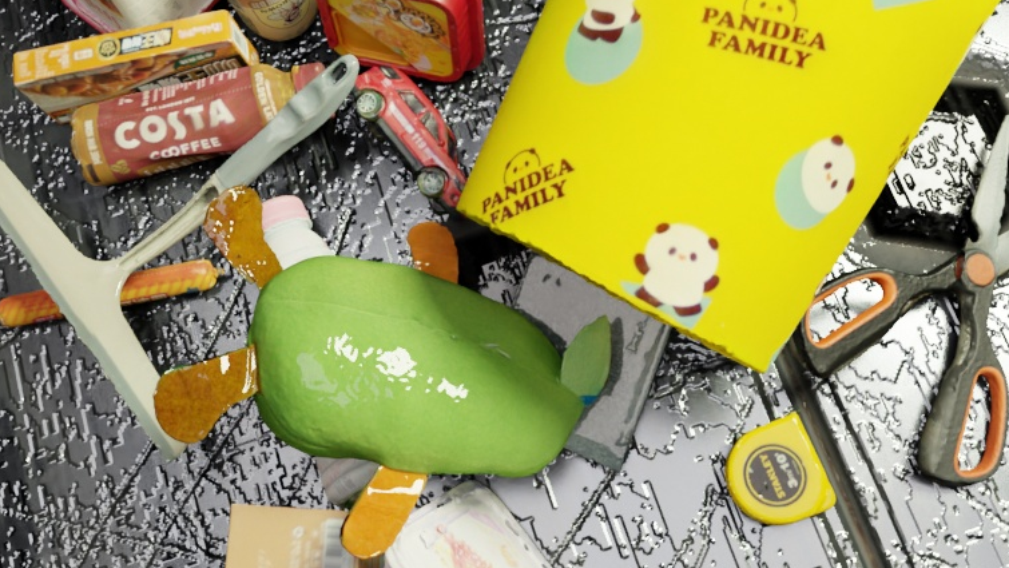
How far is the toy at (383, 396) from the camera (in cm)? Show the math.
Endpoints: (203, 223), (571, 434)
Physical size ≈ 23.8 cm
Size in pixels = √((571 - 203)² + (434 - 223)²) = 424 px
Focal length ≈ 1230 px
Distance from the camera = focal length · physical size / size in pixels = 1230 · 23.8 / 424 = 69.0 cm
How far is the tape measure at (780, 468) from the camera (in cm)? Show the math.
Endpoints: (753, 429), (795, 522)
Physical size ≈ 6.0 cm
Size in pixels = √((795 - 753)² + (522 - 429)²) = 102 px
Distance from the camera = focal length · physical size / size in pixels = 1230 · 6.0 / 102 = 72.4 cm
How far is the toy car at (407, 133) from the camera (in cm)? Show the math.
Endpoints: (360, 71), (460, 195)
Physical size ≈ 10.5 cm
Size in pixels = √((460 - 360)² + (195 - 71)²) = 159 px
Distance from the camera = focal length · physical size / size in pixels = 1230 · 10.5 / 159 = 81.2 cm
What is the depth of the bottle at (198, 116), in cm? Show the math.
Endpoints: (70, 134), (322, 71)
Physical size ≈ 17.7 cm
Size in pixels = √((322 - 70)² + (134 - 71)²) = 260 px
Distance from the camera = focal length · physical size / size in pixels = 1230 · 17.7 / 260 = 83.7 cm
